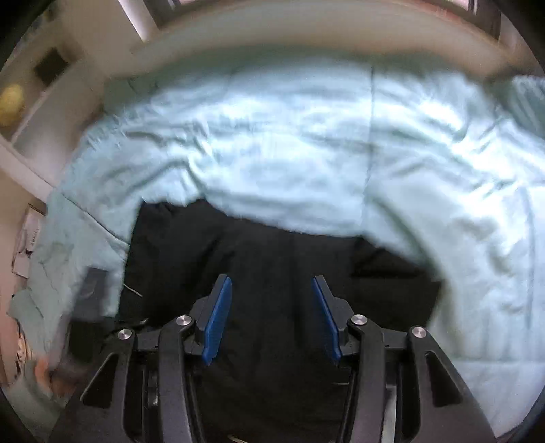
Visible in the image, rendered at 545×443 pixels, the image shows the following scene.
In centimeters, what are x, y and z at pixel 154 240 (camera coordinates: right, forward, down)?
(-20.0, 31.4, 2.3)

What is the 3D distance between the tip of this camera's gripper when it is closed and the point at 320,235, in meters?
0.159

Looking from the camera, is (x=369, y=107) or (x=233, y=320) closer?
(x=233, y=320)

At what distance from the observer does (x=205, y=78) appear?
478 millimetres

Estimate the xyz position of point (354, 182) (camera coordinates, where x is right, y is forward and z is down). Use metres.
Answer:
(0.124, 0.297, -0.067)

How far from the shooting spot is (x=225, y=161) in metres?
0.360

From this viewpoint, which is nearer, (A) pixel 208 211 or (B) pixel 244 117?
(A) pixel 208 211

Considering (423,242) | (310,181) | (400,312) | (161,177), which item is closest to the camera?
(400,312)

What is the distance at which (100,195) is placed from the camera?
0.420 metres

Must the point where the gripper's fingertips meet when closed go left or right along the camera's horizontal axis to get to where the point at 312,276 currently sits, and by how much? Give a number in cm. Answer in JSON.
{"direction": "right", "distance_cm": 5.0}

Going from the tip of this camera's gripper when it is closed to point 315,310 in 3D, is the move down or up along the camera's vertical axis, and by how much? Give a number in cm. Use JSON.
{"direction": "down", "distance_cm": 6.5}

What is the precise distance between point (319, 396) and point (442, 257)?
0.249m

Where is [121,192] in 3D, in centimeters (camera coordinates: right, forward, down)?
(-35.7, 39.6, -8.1)

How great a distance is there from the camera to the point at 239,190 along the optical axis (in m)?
0.329

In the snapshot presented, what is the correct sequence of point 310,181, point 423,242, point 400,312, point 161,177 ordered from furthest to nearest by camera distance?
point 161,177 → point 310,181 → point 423,242 → point 400,312

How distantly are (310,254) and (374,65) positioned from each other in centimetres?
49.1

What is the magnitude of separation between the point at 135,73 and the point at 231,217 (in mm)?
863

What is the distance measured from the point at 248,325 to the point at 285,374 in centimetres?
8.2

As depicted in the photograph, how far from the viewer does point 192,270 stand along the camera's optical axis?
0.922 ft

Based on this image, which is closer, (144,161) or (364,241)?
(364,241)

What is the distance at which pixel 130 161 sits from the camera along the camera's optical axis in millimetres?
434

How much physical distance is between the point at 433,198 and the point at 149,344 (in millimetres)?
370

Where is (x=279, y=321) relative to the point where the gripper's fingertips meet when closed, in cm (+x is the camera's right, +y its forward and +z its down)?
(0.8, 11.4, 8.2)

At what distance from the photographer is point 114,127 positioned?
0.568 metres

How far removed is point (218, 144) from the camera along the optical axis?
0.379 metres

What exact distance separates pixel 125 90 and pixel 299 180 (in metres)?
0.887

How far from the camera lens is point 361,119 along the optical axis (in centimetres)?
33.2
